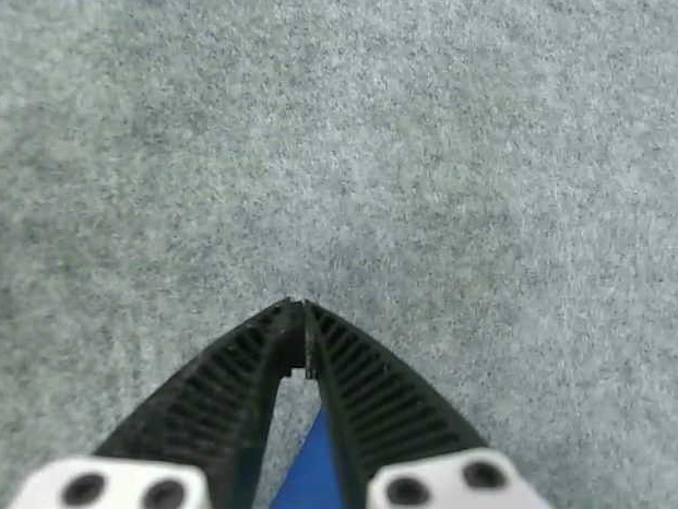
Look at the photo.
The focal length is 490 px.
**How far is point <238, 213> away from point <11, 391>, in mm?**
Roughly 89 millimetres.

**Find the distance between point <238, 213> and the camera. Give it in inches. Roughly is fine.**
Roughly 7 inches.

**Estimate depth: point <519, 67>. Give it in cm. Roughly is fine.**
Roughly 22 centimetres.

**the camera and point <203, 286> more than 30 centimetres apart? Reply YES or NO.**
NO.

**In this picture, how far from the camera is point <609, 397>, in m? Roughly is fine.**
Roughly 0.21 metres.

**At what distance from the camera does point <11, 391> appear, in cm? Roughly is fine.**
Roughly 15 centimetres.

